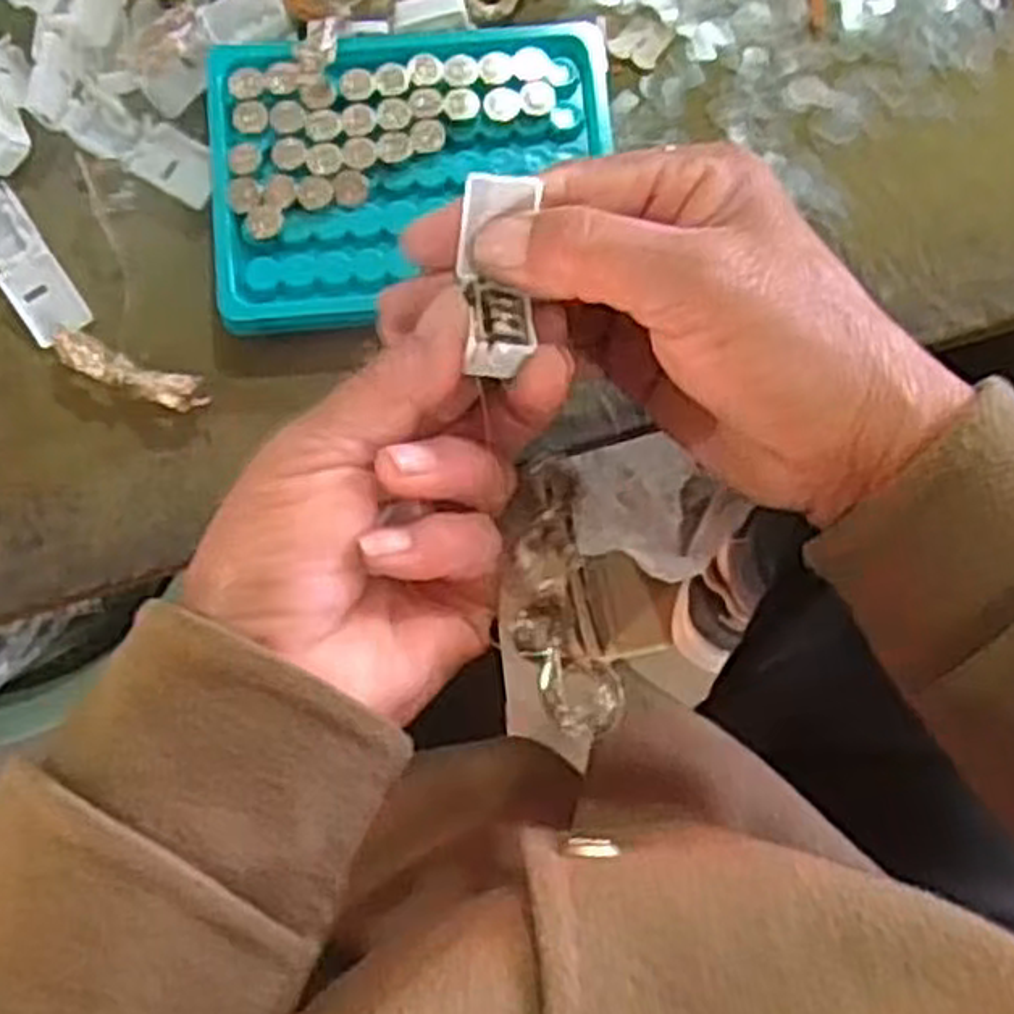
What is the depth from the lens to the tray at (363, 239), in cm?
35.9
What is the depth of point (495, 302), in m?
0.271
